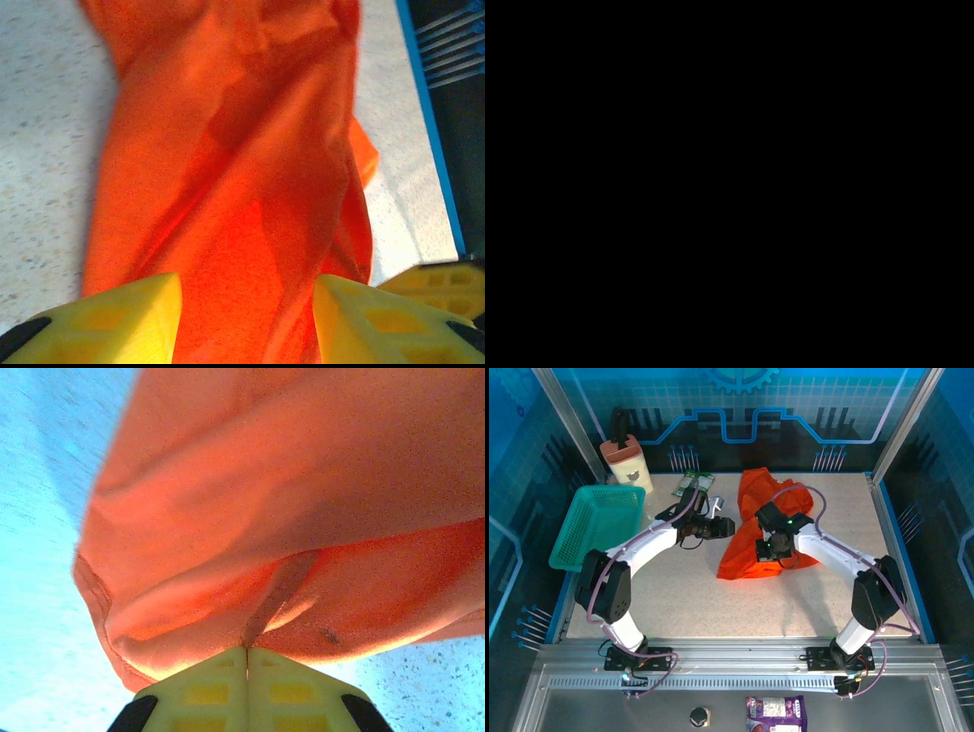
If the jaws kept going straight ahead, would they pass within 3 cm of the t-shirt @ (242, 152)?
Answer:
Yep.
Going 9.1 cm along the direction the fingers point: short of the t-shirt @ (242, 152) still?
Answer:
Yep.
